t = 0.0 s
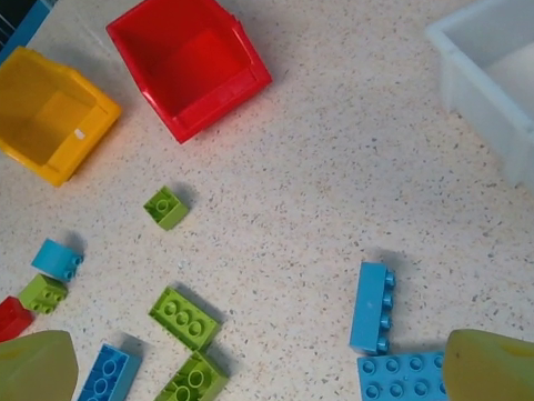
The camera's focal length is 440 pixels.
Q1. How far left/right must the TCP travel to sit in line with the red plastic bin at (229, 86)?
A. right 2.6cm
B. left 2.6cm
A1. B. left 2.6cm

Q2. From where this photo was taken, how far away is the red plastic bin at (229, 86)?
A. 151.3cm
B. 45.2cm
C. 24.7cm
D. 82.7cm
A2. B. 45.2cm

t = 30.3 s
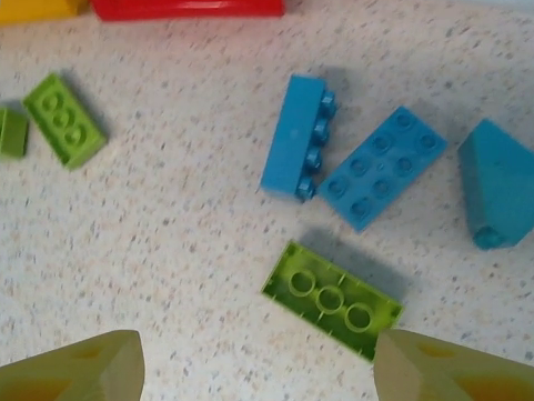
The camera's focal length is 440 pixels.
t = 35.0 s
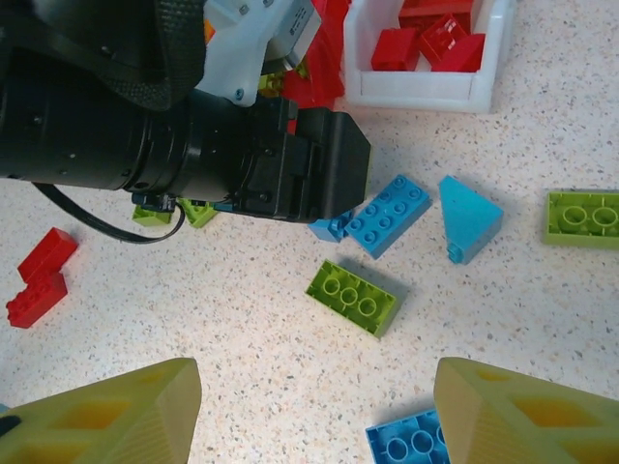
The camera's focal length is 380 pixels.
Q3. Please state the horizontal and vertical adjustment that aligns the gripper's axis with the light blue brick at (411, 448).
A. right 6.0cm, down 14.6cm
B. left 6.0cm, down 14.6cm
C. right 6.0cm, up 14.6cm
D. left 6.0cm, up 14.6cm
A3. A. right 6.0cm, down 14.6cm

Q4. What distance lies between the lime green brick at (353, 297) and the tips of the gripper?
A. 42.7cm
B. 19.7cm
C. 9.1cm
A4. B. 19.7cm

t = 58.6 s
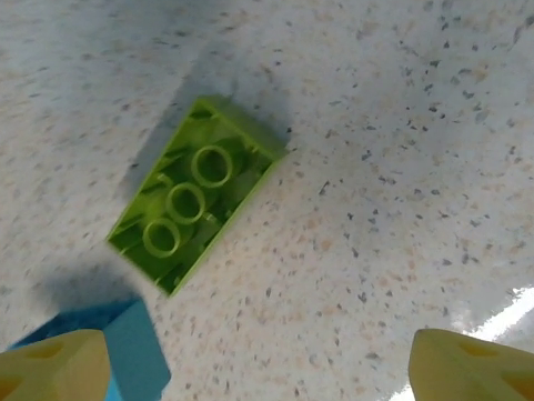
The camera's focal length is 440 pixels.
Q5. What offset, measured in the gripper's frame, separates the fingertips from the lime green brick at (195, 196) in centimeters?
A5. Left 2.0cm, up 0.7cm, forward 5.9cm

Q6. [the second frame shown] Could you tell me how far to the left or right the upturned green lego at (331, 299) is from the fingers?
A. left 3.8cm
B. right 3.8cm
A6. B. right 3.8cm

